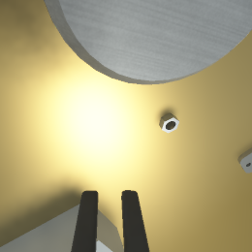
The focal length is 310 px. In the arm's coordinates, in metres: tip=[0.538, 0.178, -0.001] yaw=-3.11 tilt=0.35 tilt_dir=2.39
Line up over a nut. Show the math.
Nut: at (171, 125)
Spot straight below the gripper: (86, 125)
Gap right in the image ≈ 0.050 m
Gap up in the image ≈ -0.009 m
Image right, in the arm's axes = (cos(yaw), sin(yaw)) = (cos(-3.11), sin(-3.11)) = (-1.000, -0.032)
Image up, in the arm's axes = (-sin(yaw), cos(yaw)) = (0.032, -1.000)
Move = gap right · image right + gap up · image up = 0.050 · (-1.000, -0.032) + (-0.009) · (0.032, -1.000) = (-0.050, 0.007) m
New position = tip + move = (0.538, 0.178) + (-0.050, 0.007) = (0.488, 0.185) m
Distance to move = √((-0.050)² + 0.007²) = 0.050 m
Lined up before moving (within 0.02 m)? 0.050 ≥ 0.02, so no
